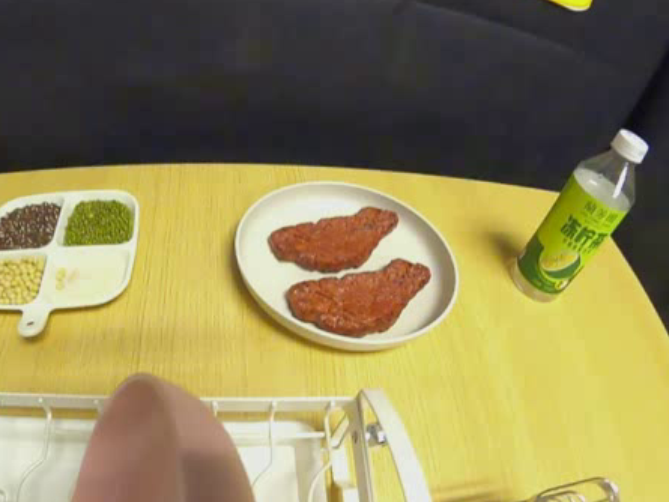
> Please tell me the depth of the table at x=555, y=406 as seen from the camera. Report lengths in cm.
37.8 cm
> Please tell me the depth of the bottle at x=578, y=218 as seen from the camera. Report lengths in cm.
39.8 cm
> Please tell me the depth of the divided tray at x=54, y=248 as seen from the camera. Report lengths in cm.
37.3 cm
> Please tell me the depth of the spot at pixel x=149, y=123 as seen from the camera. Report lengths in cm.
51.0 cm
> Please tell me the depth of the spot at pixel x=102, y=313 as seen from the camera. Report lengths in cm.
35.2 cm
> Please tell me the depth of the spot at pixel x=384, y=302 as seen from the camera. Report lengths in cm.
40.1 cm
> Camera-to-spot at pixel x=375, y=89 range (cm)?
55.6 cm
